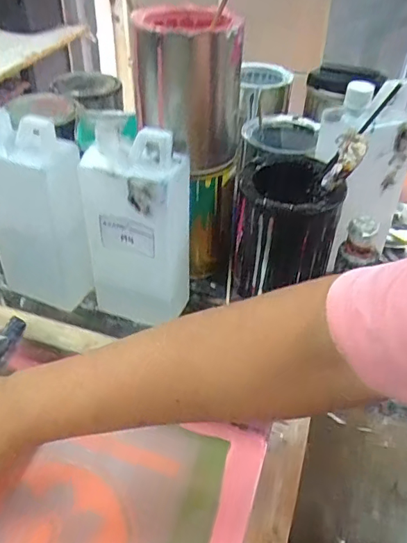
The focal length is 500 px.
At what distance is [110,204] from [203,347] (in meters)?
0.20

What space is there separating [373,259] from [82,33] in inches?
69.32

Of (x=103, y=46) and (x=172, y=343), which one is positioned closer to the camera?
(x=172, y=343)

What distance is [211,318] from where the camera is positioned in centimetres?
33.7

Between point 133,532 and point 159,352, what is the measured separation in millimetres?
151

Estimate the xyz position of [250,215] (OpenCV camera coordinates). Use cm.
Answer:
(4.8, -5.7, 50.4)

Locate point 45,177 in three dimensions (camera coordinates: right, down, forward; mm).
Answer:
(-150, -89, 465)

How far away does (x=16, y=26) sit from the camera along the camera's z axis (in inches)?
68.76

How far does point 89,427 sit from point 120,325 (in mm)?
233

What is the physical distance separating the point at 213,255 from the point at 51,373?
0.30 meters

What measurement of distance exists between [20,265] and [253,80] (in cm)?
48.7

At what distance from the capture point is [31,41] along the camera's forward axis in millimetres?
1565

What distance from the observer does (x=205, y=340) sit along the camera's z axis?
1.061 feet

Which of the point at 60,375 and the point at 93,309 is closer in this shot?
the point at 60,375

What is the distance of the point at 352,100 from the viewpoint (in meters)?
0.53

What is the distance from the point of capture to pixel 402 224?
2.289 ft

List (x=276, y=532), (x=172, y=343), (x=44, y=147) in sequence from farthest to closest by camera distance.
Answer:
(x=44, y=147), (x=276, y=532), (x=172, y=343)

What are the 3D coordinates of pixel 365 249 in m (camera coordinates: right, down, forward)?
(0.171, -0.024, 0.525)

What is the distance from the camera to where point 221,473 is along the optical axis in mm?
418

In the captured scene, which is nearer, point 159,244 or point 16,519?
point 16,519

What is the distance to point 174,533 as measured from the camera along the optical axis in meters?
0.38

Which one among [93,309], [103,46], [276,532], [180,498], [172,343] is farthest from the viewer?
[103,46]

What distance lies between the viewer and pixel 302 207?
1.593 feet
